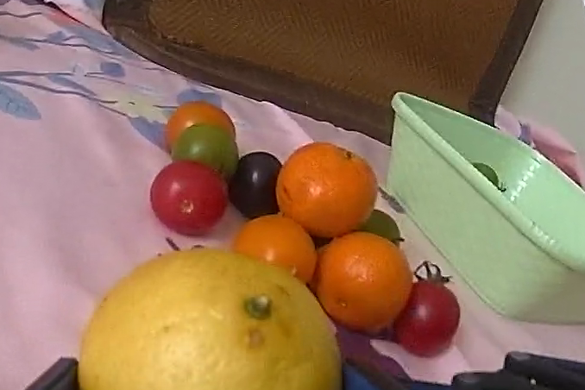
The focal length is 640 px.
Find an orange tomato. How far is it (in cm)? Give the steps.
Location: (273, 239)
Edges: (243, 226), (315, 260)
Size in pixels = sqrt((315 - 243)**2 + (260 - 226)**2) = 80 px
Real size ~ 3.0 cm
Distance from the camera = focal length * real size / size in pixels = 640 * 3.0 / 80 = 24.0 cm
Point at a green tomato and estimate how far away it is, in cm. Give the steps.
Location: (206, 146)
Edges: (178, 136), (238, 158)
Size in pixels = sqrt((238 - 178)**2 + (158 - 136)**2) = 64 px
Real size ~ 2.8 cm
Distance from the camera = focal length * real size / size in pixels = 640 * 2.8 / 64 = 28.0 cm
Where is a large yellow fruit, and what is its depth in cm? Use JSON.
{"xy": [211, 379], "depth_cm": 12.3}
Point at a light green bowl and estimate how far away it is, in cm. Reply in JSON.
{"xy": [542, 254], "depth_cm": 28.1}
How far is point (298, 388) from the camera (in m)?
0.127
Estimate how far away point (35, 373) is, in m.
0.166
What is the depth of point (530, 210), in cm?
44.5
